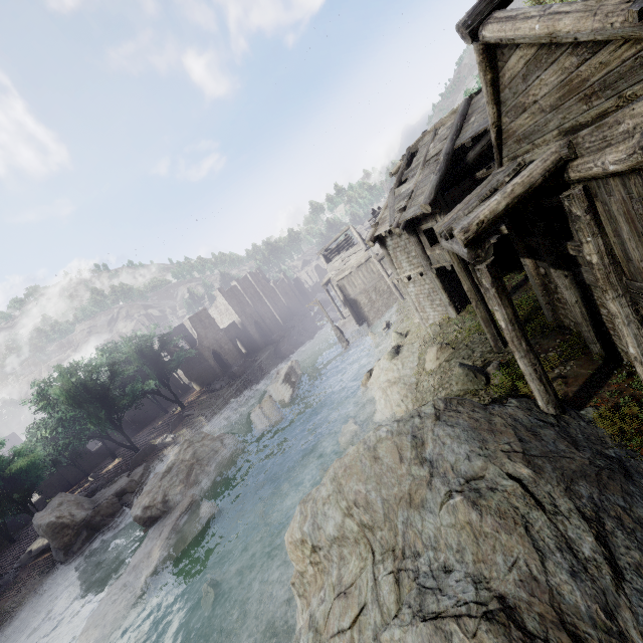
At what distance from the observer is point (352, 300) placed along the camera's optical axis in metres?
34.6

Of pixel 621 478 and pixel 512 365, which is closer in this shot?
pixel 621 478

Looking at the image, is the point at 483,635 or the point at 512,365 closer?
the point at 483,635

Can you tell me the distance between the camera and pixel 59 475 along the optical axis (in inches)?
1529

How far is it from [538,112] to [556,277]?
165 inches

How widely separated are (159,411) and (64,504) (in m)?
29.1

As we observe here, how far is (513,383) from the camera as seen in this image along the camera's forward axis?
31.4 ft

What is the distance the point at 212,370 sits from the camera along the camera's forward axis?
46938 millimetres

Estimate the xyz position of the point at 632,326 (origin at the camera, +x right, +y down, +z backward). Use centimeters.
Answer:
(620, 9, -641)

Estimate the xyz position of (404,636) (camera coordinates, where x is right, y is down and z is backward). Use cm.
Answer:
(111, 422, -430)

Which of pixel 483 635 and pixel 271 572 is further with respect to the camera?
pixel 271 572

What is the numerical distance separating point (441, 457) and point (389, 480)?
123 centimetres

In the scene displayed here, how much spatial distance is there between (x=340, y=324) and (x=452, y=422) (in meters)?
32.1

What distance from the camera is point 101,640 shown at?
45.2ft

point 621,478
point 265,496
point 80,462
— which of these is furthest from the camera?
point 80,462

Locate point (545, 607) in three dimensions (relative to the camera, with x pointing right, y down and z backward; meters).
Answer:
(2.80, 3.58, -4.02)

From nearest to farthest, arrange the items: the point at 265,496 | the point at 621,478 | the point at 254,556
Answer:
1. the point at 621,478
2. the point at 254,556
3. the point at 265,496

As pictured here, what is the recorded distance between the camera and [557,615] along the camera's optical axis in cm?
393

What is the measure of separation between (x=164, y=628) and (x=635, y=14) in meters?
20.8

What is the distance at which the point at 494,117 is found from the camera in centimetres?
749

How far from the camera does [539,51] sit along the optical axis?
16.5 feet

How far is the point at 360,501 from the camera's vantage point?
704 cm

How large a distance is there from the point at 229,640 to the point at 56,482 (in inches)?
1594
